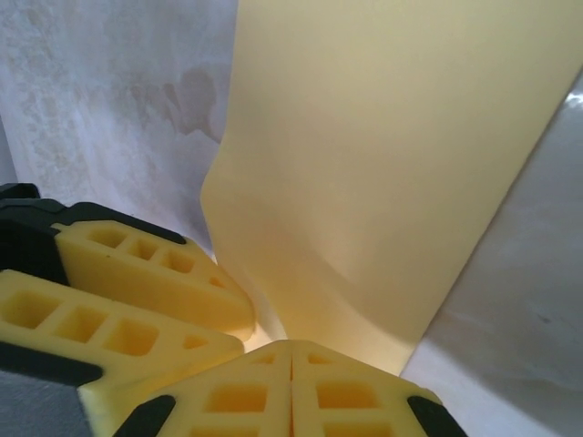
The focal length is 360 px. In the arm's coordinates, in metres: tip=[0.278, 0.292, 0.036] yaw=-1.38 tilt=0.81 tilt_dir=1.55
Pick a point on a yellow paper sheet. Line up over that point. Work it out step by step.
Yellow paper sheet: pixel (387, 120)
Where the gripper would land: (352, 320)
Gap right in the image: about 0.008 m
Gap up in the image: about 0.059 m
Image right, in the arm's axes = (cos(yaw), sin(yaw)) = (cos(-1.38), sin(-1.38)) = (0.190, -0.982)
Image up, in the arm's axes = (-sin(yaw), cos(yaw)) = (0.982, 0.190)
Move = gap right * image right + gap up * image up = 0.008 * (0.190, -0.982) + 0.059 * (0.982, 0.190) = (0.059, 0.003) m
Goal = tip + move = (0.278, 0.292) + (0.059, 0.003) = (0.337, 0.295) m
Distance to move = sqrt(0.059^2 + 0.003^2) = 0.059 m
Lined up before moving (within 0.02 m)? 0.059 >= 0.02, so no
